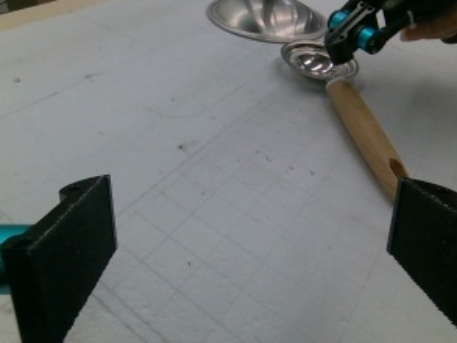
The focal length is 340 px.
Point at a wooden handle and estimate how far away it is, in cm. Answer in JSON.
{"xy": [378, 152], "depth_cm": 23.0}
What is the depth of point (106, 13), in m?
0.394
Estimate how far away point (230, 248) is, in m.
0.178
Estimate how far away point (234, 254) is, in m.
0.175
